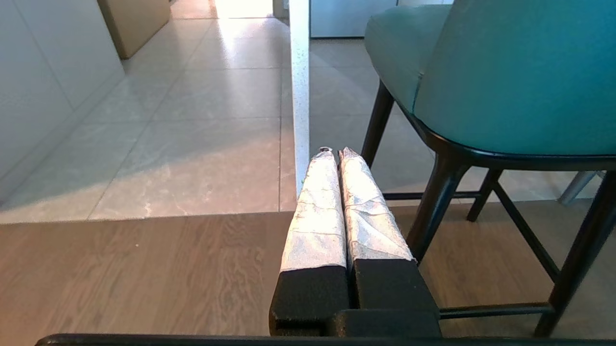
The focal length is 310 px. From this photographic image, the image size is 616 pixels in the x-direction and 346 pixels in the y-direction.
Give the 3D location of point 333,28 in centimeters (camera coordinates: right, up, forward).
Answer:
(18.0, 103.5, 217.2)

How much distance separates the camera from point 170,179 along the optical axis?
1.123m

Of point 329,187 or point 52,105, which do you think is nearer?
point 329,187

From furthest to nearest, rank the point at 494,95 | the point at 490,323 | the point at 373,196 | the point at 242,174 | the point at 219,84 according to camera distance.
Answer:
the point at 219,84
the point at 242,174
the point at 490,323
the point at 494,95
the point at 373,196

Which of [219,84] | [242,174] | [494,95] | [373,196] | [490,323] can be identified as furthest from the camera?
[219,84]

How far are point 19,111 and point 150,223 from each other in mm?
645

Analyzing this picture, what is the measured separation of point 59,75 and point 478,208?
5.354 ft

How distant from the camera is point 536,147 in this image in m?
0.343

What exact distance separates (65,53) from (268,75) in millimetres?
941

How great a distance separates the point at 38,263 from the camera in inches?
33.98

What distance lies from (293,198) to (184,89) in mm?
1014

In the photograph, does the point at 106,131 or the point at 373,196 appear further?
the point at 106,131

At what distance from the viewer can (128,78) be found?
1.742 m

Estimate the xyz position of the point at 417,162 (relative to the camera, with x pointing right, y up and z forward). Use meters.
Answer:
(0.425, 0.057, 1.217)

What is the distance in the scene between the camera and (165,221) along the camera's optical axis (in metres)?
0.977

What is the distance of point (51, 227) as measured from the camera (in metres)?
0.959

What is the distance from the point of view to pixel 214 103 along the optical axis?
1564 millimetres

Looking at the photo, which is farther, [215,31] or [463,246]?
[215,31]

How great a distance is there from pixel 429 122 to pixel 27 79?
1.395 metres

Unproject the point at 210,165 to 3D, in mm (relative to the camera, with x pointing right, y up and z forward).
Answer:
(-374, 43, 1195)

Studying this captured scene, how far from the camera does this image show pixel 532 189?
108.8cm

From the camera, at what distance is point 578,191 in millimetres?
993

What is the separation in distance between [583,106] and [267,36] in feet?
7.325
